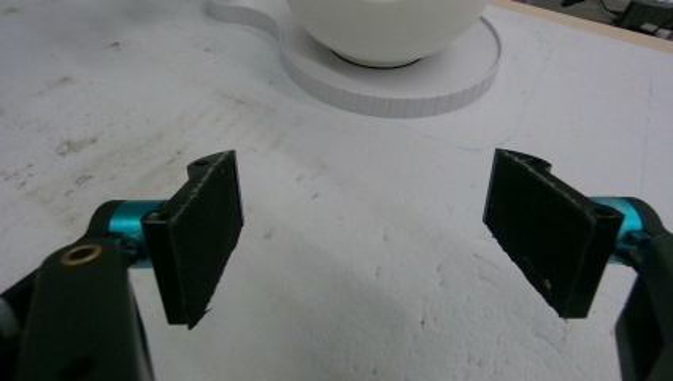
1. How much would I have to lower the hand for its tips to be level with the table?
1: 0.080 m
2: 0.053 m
2
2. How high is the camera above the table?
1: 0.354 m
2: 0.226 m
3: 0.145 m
3
